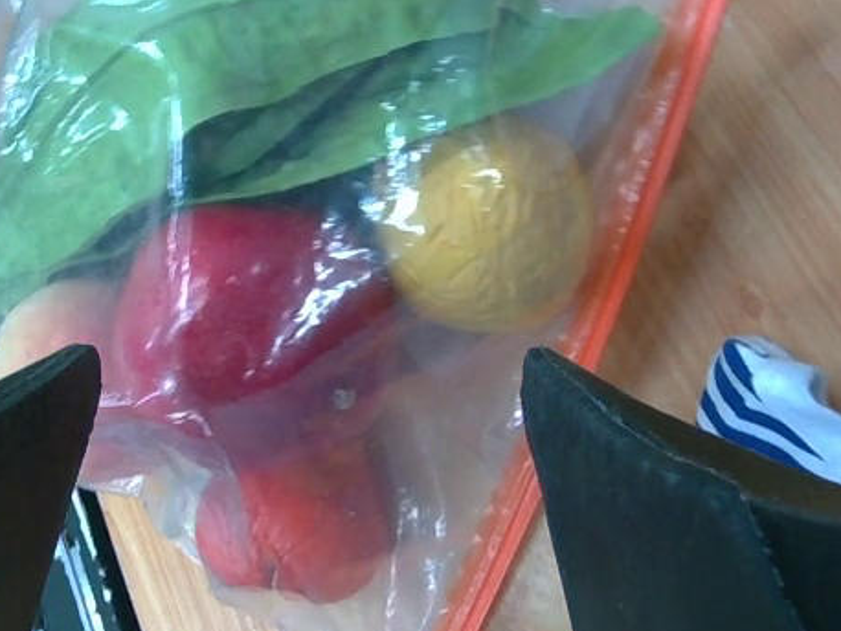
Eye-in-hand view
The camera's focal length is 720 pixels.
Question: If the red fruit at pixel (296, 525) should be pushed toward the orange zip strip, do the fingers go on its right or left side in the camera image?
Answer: left

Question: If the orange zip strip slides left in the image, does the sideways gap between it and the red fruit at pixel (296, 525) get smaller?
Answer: yes

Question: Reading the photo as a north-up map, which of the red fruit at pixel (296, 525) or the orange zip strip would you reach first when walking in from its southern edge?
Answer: the red fruit

